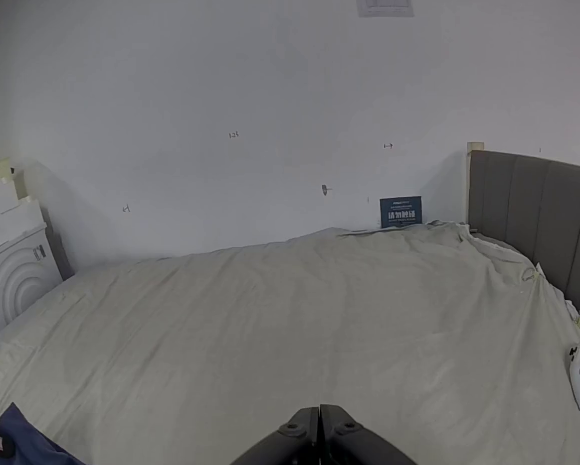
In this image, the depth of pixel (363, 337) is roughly 49 cm.
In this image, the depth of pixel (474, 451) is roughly 22 cm.
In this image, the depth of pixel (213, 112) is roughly 114 cm.
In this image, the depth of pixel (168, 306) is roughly 76 cm.
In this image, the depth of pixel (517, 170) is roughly 62 cm.
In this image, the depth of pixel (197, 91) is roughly 112 cm.
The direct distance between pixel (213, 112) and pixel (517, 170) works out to 112 cm.
